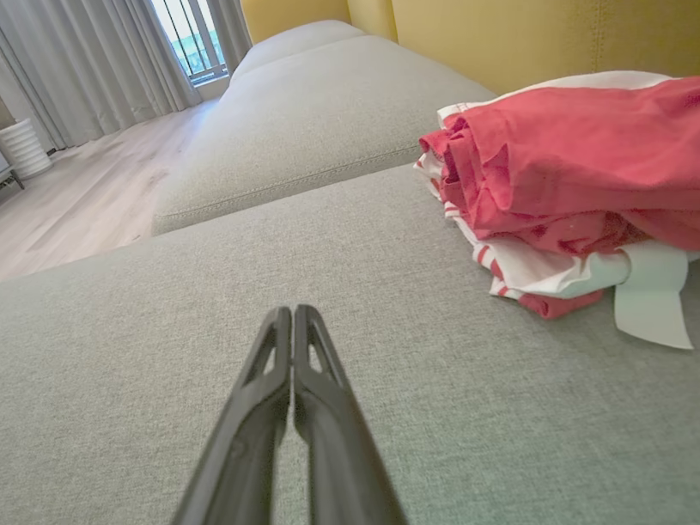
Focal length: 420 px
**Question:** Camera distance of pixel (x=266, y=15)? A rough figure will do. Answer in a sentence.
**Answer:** It's roughly 2482 millimeters from the lens.

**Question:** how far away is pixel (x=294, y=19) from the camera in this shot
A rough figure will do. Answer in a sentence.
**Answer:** Its depth is about 2487 millimeters.

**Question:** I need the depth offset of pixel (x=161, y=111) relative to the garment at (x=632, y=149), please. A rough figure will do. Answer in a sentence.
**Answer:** Pixel (x=161, y=111) is 3233 millimeters farther back.

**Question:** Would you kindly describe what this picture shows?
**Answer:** A dark two-fingered gripper points across a grey cushioned seat towards a pile of red and white fabric, with yellow upholstery, a wooden floor and grey curtains by a window behind.

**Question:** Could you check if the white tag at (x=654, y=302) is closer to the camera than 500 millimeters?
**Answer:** yes

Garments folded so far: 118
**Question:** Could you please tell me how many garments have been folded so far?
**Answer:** 118 garments

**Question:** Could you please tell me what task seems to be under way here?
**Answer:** The gripper seems to be handling or tidying laundry on a sofa.

